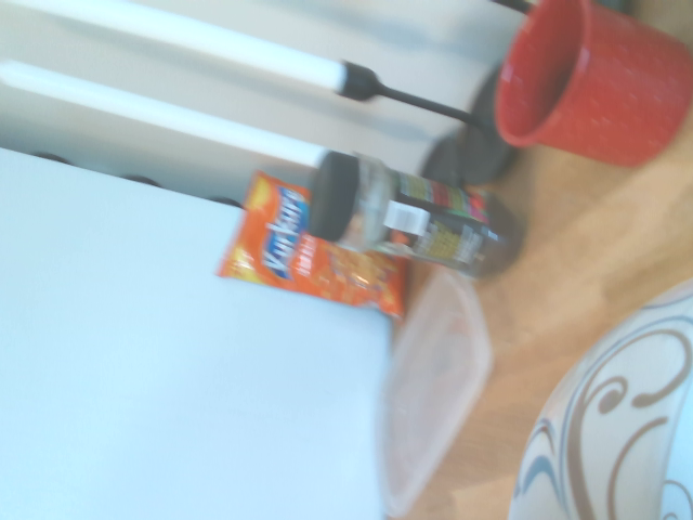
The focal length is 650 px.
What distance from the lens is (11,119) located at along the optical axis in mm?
740

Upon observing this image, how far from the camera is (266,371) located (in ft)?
2.171

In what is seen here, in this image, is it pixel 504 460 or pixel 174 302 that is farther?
pixel 174 302

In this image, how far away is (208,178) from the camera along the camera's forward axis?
31.67 inches

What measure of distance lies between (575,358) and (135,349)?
410mm

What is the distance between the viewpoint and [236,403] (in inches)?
24.96

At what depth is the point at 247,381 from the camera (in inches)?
25.55

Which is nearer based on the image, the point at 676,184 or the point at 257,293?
the point at 676,184

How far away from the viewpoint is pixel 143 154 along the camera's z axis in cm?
77.5

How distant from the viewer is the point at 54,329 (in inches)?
24.35

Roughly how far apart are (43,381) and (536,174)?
1.504 ft

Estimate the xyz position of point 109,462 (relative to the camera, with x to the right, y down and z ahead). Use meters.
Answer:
(-0.206, 0.179, 0.571)

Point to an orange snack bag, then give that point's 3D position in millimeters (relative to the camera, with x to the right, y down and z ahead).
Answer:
[312, 257], at (-40, 3, 712)

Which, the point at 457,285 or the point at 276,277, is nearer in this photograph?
the point at 457,285

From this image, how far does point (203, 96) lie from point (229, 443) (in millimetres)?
343

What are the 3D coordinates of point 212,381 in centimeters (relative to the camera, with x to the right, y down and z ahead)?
(-13.2, 12.3, 63.8)

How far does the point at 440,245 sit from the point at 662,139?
0.549 feet

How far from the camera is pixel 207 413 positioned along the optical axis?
2.035ft
